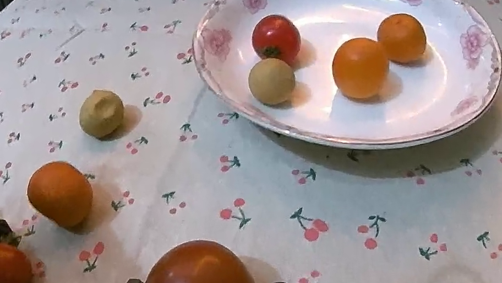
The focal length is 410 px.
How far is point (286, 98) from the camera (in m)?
0.206
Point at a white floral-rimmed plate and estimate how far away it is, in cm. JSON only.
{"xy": [335, 0], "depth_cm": 25.6}
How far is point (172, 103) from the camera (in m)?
0.243
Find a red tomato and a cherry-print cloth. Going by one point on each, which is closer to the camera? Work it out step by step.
Red tomato: at (274, 38), depth ~ 21.7 cm
Cherry-print cloth: at (500, 227), depth ~ 15.6 cm
Comparison: 15.6 < 21.7
Answer: cherry-print cloth
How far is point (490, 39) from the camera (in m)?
0.182
